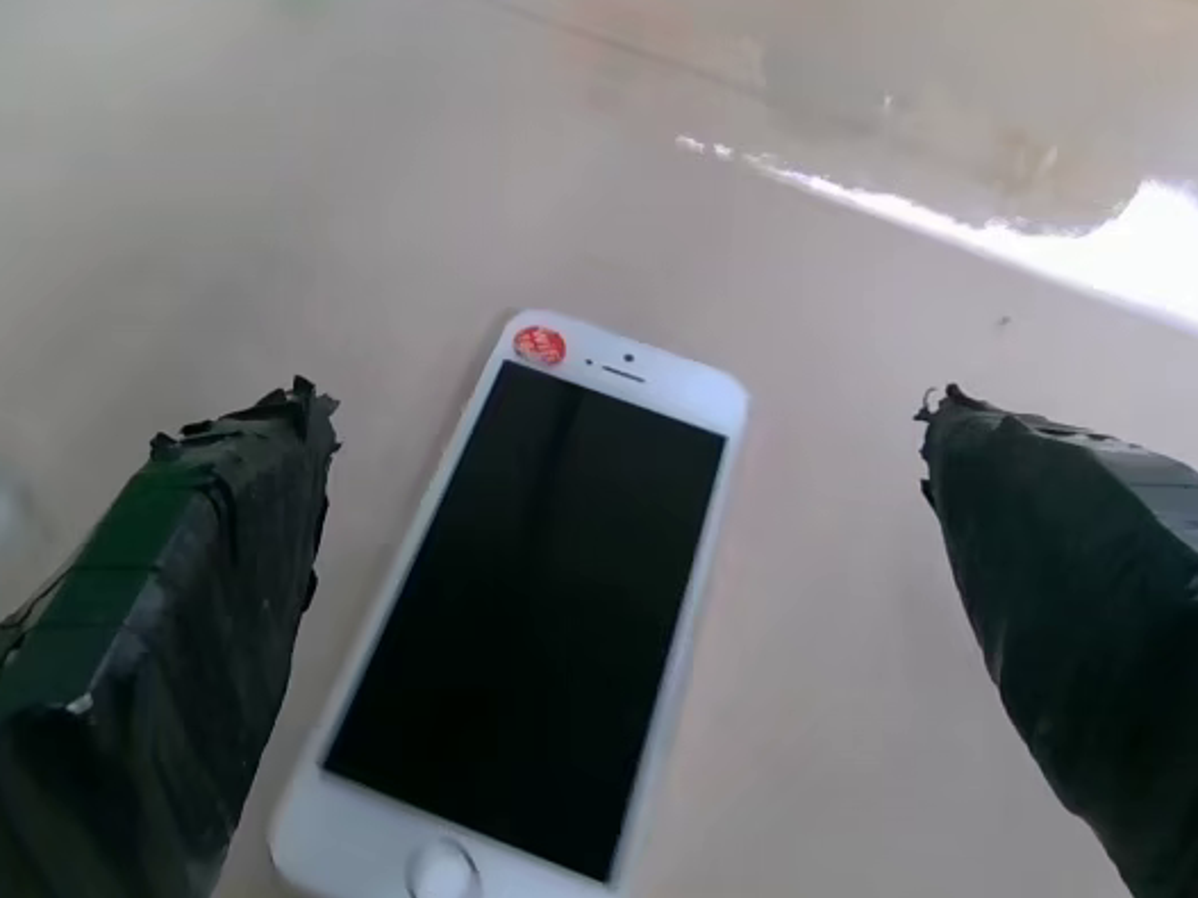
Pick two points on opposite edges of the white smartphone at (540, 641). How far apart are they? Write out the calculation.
Physical span ~ 5.4 cm
Edges: (385, 588), (680, 690)
Apparent span = sqrt((680 - 385)**2 + (690 - 588)**2) = 312 px
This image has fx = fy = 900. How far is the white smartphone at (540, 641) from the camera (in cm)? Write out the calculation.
Distance = focal length * physical span / apparent span = 900 * 5.4 / 312 = 15.6 cm
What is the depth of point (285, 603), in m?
0.086
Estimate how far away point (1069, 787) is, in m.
0.074
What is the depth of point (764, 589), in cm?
16.6
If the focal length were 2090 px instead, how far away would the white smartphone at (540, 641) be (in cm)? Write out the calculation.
Distance = focal length * physical span / apparent span = 2090 * 5.4 / 312 = 36.2 cm
